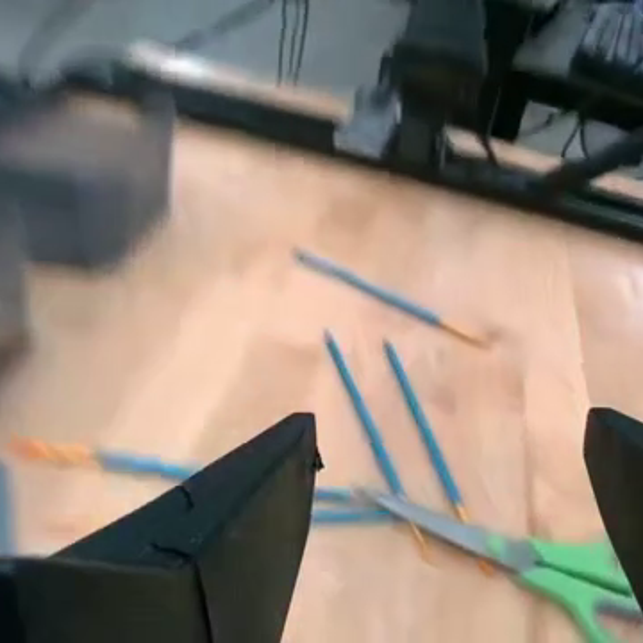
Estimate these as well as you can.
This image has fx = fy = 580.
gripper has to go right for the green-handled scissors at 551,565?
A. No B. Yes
B
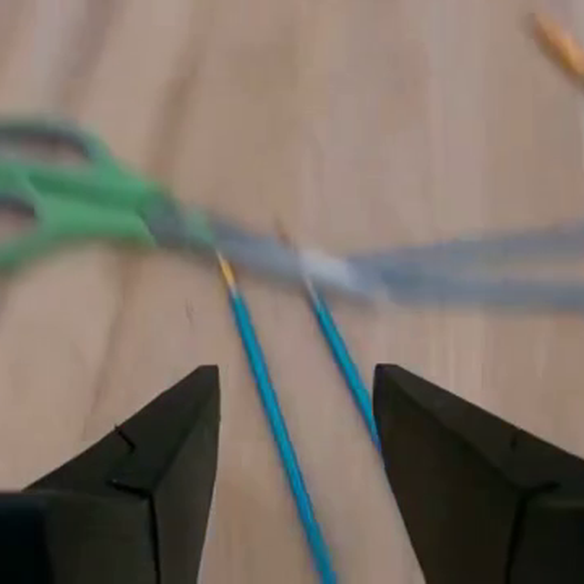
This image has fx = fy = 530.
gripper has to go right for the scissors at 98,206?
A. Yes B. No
B
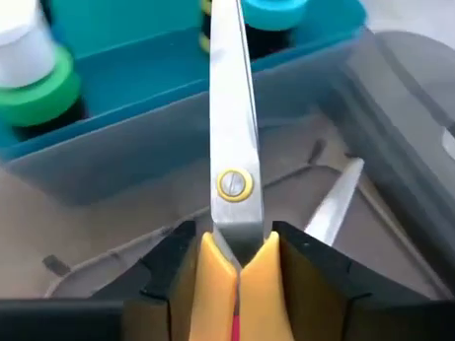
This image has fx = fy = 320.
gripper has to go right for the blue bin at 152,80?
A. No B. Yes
A
